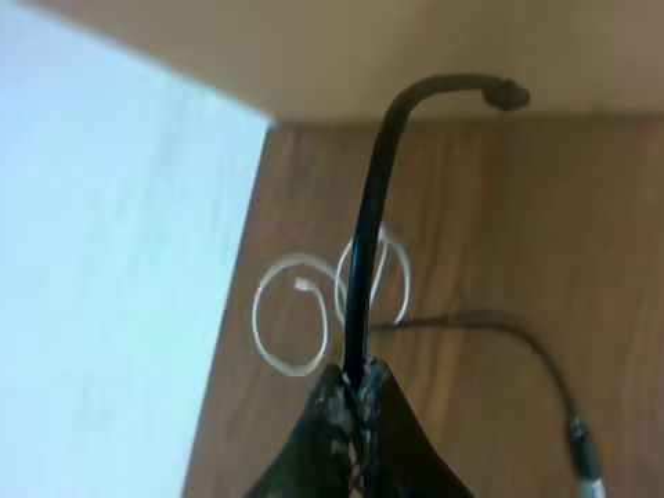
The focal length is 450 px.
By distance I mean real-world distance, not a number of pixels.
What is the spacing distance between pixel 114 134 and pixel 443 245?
1.185 feet

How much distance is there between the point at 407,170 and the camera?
432 millimetres

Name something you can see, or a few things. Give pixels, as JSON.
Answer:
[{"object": "black cable", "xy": [376, 208]}, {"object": "white cable", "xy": [293, 370]}]

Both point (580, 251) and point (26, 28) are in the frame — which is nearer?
point (580, 251)

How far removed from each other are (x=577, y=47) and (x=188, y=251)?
0.459 meters

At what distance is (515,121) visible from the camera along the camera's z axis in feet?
1.188

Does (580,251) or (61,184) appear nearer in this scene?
(580,251)

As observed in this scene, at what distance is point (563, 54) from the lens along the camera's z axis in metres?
0.273

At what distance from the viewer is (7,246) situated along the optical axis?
441 mm

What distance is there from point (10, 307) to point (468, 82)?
473 millimetres

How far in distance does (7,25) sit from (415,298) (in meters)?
0.441

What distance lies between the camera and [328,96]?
1.503 ft

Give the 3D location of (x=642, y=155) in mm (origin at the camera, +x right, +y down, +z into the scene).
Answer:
(210, -63, 294)

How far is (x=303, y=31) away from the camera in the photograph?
341 mm

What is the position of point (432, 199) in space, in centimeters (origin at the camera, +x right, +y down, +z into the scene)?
(9.1, -4.5, 40.6)

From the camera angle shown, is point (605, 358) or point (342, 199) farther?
point (342, 199)

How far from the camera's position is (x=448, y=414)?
1.185 ft

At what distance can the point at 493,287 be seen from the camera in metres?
0.353
